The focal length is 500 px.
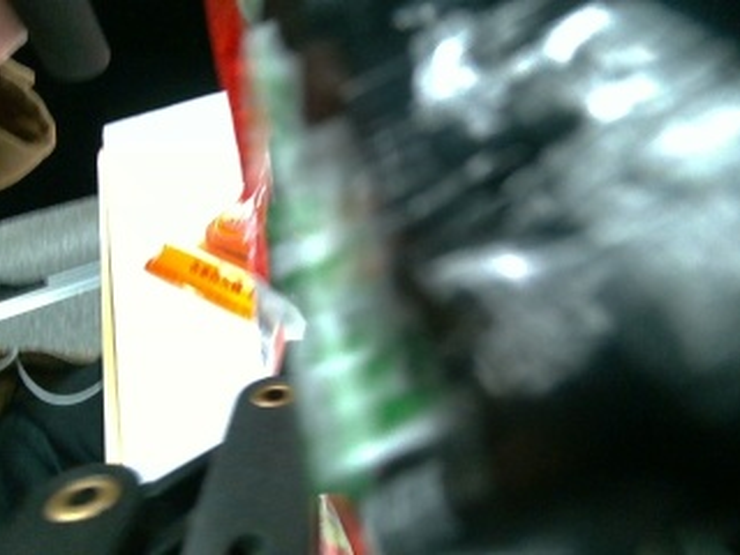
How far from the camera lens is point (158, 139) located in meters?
0.464

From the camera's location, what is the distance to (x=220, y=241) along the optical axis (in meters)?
0.332

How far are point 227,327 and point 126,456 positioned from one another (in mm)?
87

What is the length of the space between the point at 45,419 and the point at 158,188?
0.629 ft

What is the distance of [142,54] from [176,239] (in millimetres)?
965

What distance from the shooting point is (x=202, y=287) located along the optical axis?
1.051ft

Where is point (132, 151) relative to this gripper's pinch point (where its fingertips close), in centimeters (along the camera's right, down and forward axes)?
(-22.4, -12.0, 34.1)

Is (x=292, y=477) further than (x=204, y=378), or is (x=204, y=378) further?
(x=204, y=378)

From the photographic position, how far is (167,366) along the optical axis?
290 mm

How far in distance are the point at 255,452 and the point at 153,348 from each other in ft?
0.871

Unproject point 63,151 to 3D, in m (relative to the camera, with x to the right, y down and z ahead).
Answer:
(-0.768, -0.316, 1.262)

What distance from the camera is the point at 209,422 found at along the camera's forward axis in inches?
10.33

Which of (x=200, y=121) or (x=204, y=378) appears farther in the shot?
(x=200, y=121)

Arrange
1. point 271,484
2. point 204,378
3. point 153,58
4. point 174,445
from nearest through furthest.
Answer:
point 271,484, point 174,445, point 204,378, point 153,58

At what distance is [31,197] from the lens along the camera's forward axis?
4.434ft

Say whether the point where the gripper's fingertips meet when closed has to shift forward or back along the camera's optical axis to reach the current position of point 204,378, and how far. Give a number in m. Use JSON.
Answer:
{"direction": "forward", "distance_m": 0.169}

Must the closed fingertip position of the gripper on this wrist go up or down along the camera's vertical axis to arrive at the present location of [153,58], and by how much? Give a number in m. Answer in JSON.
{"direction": "up", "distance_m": 0.499}

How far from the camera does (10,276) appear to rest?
4.408 ft

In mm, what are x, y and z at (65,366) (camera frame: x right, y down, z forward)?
(-244, 71, 404)

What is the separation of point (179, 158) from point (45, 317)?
103.0 centimetres

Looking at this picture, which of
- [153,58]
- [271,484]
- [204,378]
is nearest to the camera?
[271,484]

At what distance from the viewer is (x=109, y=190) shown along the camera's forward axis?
0.417 m

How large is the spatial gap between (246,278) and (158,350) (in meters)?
0.066

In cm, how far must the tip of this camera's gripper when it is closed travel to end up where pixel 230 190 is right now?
32.0

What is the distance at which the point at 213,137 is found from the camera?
17.95 inches

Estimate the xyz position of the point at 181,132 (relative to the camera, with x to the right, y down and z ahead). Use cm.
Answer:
(-17.5, -13.4, 46.8)

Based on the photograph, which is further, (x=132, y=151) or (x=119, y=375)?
(x=132, y=151)
